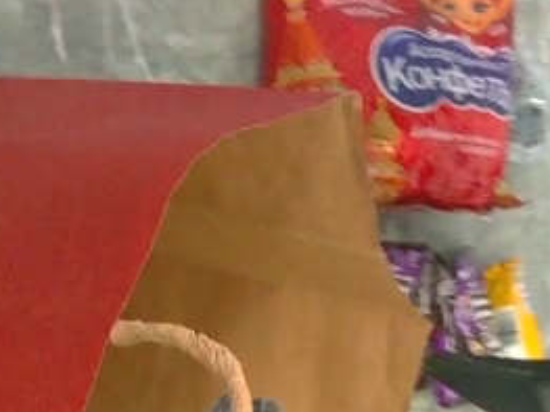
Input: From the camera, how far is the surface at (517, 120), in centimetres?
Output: Roughly 67.9 cm.
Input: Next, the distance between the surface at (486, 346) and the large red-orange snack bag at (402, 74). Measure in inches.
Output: 8.4 in or so.
